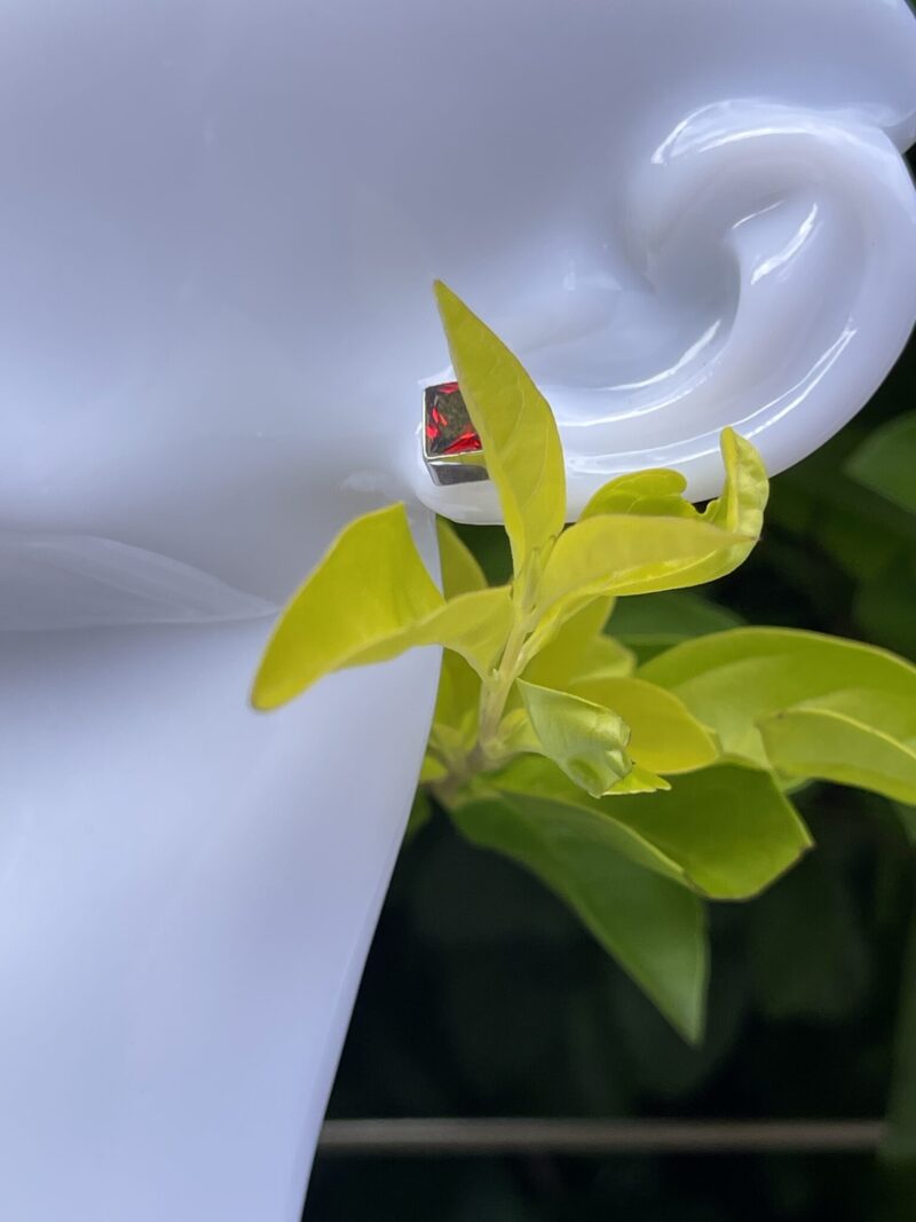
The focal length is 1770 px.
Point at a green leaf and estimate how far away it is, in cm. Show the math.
Position in the image: (684, 824)
Edge pixels: (487, 780), (806, 849)
Size in the image = √((806 - 487)² + (849 - 780)²) = 326 px
True size ≈ 3.4 cm
Distance = focal length · true size / size in the image = 1770 · 3.4 / 326 = 18.5 cm
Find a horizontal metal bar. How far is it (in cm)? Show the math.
Position in the image: (598, 1137)
Edge pixels: (318, 1143), (881, 1137)
Size in the image = √((881 - 318)² + (1143 - 1137)²) = 563 px
True size ≈ 8.2 cm
Distance = focal length · true size / size in the image = 1770 · 8.2 / 563 = 25.8 cm
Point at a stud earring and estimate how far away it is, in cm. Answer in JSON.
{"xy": [450, 436], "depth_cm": 14.3}
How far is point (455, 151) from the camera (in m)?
0.135
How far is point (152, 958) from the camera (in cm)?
15.2
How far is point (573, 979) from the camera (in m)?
0.277
